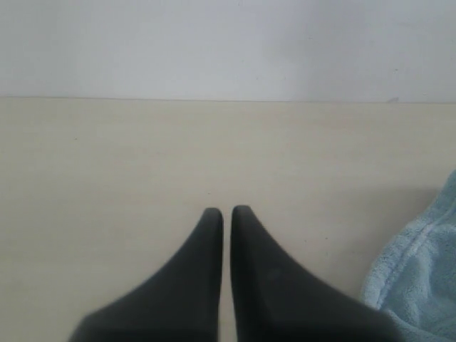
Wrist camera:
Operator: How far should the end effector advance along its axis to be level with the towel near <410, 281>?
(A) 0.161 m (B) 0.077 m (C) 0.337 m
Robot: A
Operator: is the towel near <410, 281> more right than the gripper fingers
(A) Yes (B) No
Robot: A
